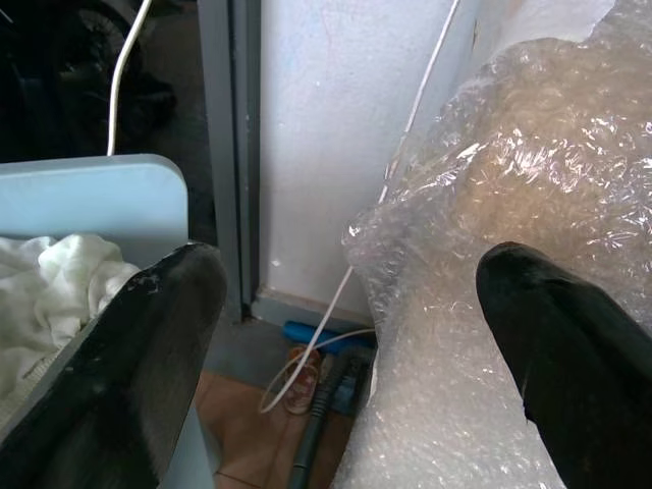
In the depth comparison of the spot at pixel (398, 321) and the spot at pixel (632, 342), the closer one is the spot at pixel (632, 342).
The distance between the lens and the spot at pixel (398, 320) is 21.5 cm.
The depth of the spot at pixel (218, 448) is 83.0 cm.
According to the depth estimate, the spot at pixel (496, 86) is 15.0 cm from the camera.
